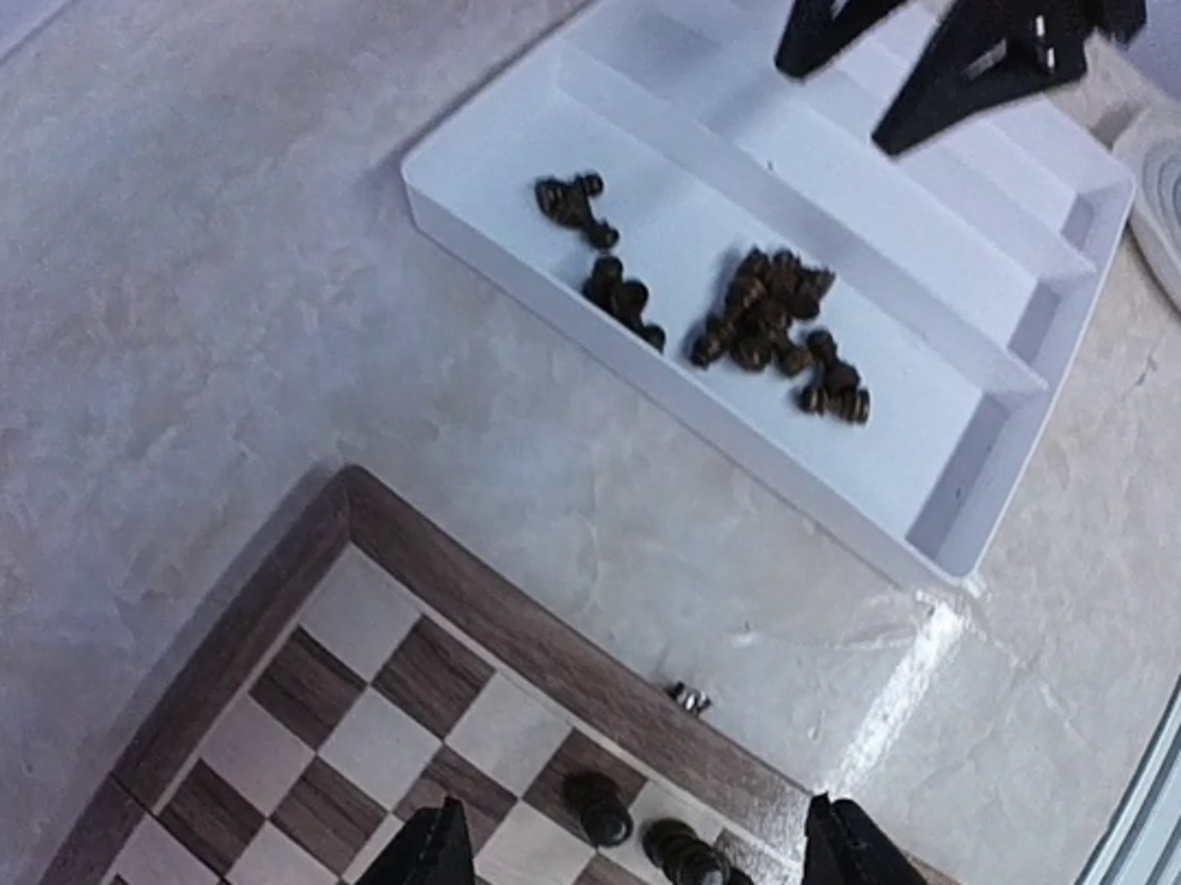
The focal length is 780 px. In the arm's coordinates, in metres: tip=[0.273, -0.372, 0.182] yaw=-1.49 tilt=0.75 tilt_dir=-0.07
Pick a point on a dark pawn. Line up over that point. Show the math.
Dark pawn: at (700, 872)
Going straight down, the gripper lands at: (571, 748)
Offset right in the image ≈ 0.031 m
Offset up in the image ≈ -0.032 m
Image right, in the arm's axes = (cos(yaw), sin(yaw)) = (cos(-1.49), sin(-1.49)) = (0.081, -0.997)
Image up, in the arm's axes = (-sin(yaw), cos(yaw)) = (0.997, 0.081)
Move = offset right × image right + offset up × image up = 0.031 × (0.081, -0.997) + (-0.032) × (0.997, 0.081) = (-0.029, -0.033) m
New position = tip + move = (0.273, -0.372) + (-0.029, -0.033) = (0.244, -0.405) m
Distance to move = √((-0.029)² + (-0.033)²) = 0.044 m
Lined up before moving (within 0.02 m)? 0.044 ≥ 0.02, so no
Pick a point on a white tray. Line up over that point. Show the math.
White tray: at (967, 248)
Going straight down, the gripper lands at: (571, 748)
Offset right in the image ≈ 0.192 m
Offset up in the image ≈ 0.213 m
Image right, in the arm's axes = (cos(yaw), sin(yaw)) = (cos(-1.49), sin(-1.49)) = (0.081, -0.997)
Image up, in the arm's axes = (-sin(yaw), cos(yaw)) = (0.997, 0.081)
Move = offset right × image right + offset up × image up = 0.192 × (0.081, -0.997) + 0.213 × (0.997, 0.081) = (0.228, -0.174) m
New position = tip + move = (0.273, -0.372) + (0.228, -0.174) = (0.501, -0.546) m
Distance to move = √(0.228² + (-0.174)²) = 0.287 m
Lined up before moving (within 0.02 m)? 0.287 ≥ 0.02, so no
